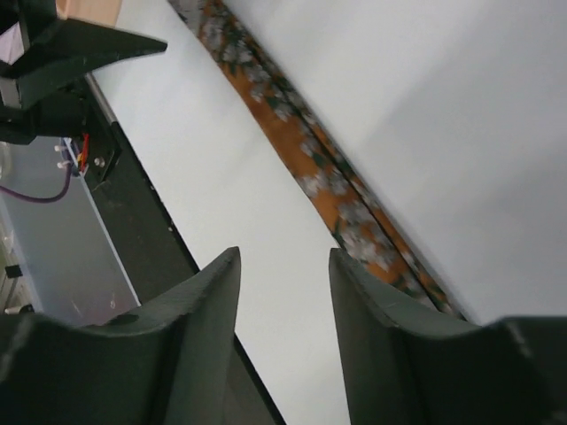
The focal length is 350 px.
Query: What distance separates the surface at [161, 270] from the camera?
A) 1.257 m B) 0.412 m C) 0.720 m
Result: B)
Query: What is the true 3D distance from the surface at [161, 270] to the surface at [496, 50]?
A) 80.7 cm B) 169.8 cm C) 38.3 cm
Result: C)
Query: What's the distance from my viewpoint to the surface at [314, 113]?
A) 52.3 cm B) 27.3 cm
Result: B)
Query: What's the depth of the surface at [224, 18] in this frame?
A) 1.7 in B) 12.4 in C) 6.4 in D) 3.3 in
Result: B)
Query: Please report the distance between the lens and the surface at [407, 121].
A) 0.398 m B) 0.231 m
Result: B)
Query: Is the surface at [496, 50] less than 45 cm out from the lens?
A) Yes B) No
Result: A)
